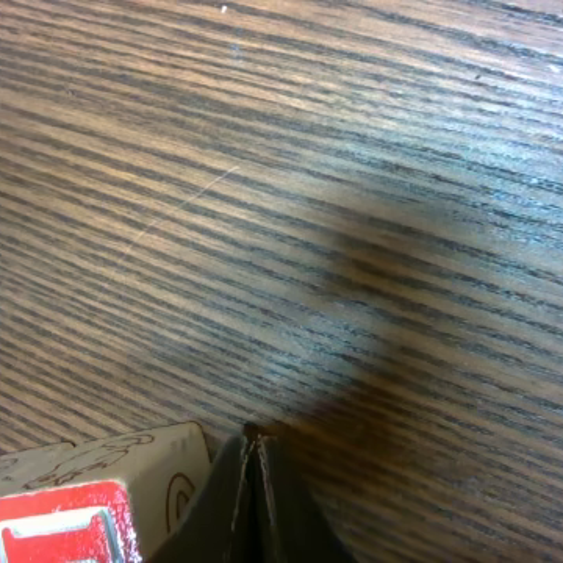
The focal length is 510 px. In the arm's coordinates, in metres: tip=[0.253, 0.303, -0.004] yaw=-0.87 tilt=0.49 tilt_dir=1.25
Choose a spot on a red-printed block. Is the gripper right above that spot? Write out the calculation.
Red-printed block: at (61, 524)
Going straight down, the gripper lands at: (251, 458)
Error right in the picture ~ -0.020 m
Error up in the picture ~ -0.001 m
Picture right, in the arm's axes = (cos(yaw), sin(yaw)) = (cos(-0.87), sin(-0.87)) = (0.645, -0.764)
Picture up, in the arm's axes = (-sin(yaw), cos(yaw)) = (0.764, 0.645)
Move = error right * picture right + error up * picture up = -0.020 * (0.645, -0.764) + (-0.001) * (0.764, 0.645) = (-0.014, 0.015) m
Target = tip + move = (0.253, 0.303) + (-0.014, 0.015) = (0.239, 0.318) m
Length of the move = sqrt((-0.014)**2 + 0.015**2) = 0.021 m
Lined up (within 0.02 m)? 0.021 >= 0.02, so no
